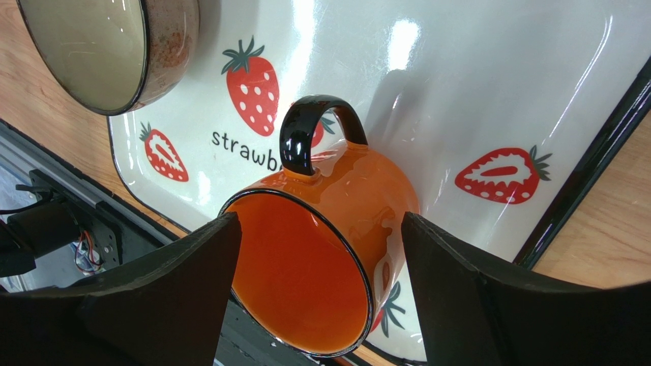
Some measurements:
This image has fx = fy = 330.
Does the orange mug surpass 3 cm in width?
yes
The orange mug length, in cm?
around 11.3 cm
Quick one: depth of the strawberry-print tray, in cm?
Depth: 15.6 cm.
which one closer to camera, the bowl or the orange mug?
The orange mug is closer to the camera.
